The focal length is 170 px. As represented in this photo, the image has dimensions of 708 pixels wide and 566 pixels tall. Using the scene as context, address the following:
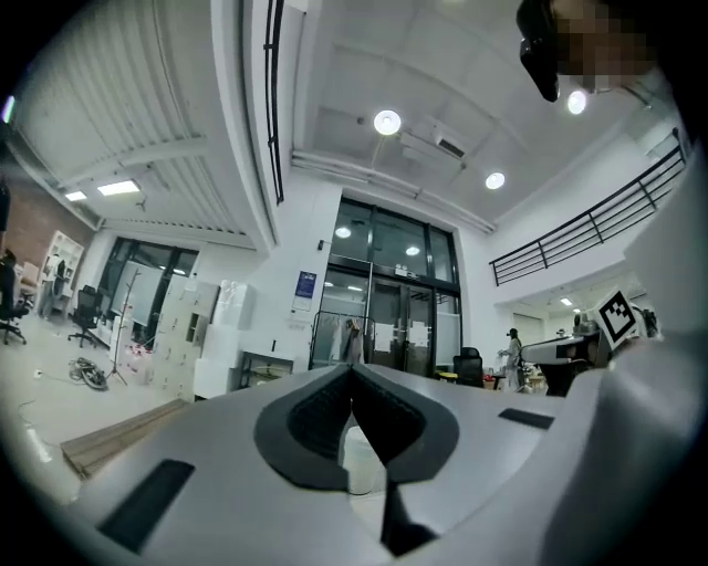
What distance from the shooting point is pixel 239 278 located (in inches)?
95.12

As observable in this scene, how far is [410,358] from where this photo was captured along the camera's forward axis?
3.02 meters

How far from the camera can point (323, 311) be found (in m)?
2.77

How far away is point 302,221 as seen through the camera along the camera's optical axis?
9.802 ft

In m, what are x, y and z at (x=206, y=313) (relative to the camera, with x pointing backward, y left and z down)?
(-1.809, 1.878, 0.378)

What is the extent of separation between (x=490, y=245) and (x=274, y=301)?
226.67 inches

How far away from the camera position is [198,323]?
1.60 metres

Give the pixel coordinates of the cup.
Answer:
[360, 459]

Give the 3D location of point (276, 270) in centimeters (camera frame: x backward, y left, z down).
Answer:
(-260.7, 117.8, -24.3)

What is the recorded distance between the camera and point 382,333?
3036mm

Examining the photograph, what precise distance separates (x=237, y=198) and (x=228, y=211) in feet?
2.58

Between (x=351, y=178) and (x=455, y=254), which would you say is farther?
(x=455, y=254)

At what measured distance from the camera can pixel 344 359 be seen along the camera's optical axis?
2.59m

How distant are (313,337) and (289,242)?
5.507ft

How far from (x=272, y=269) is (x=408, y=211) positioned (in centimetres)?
350.2

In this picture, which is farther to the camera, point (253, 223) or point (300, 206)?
point (300, 206)

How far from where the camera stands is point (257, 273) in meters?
2.51

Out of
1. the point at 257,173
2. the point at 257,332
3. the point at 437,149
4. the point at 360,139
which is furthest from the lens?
the point at 360,139
